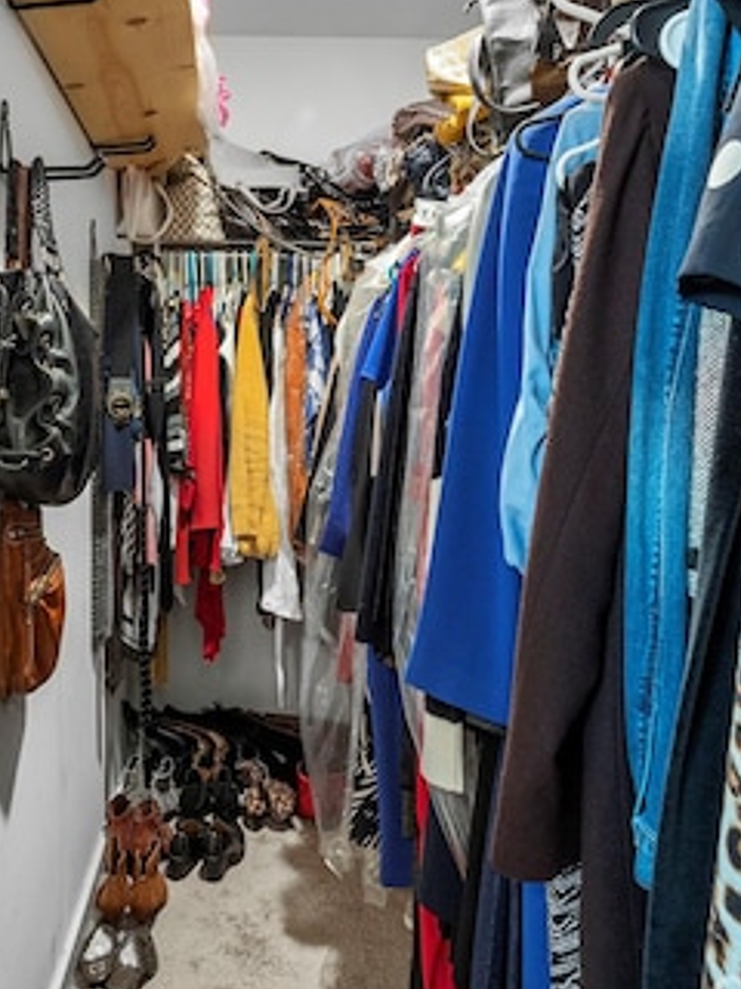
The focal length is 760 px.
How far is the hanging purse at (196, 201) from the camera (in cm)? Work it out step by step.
Edge pixels: (191, 154), (191, 248)
True span ≈ 28.4 cm
Span in pixels = 248 - 154 = 94 px
Depth = focal length × true span / span in pixels = 760 × 28.4 / 94 = 229.6 cm
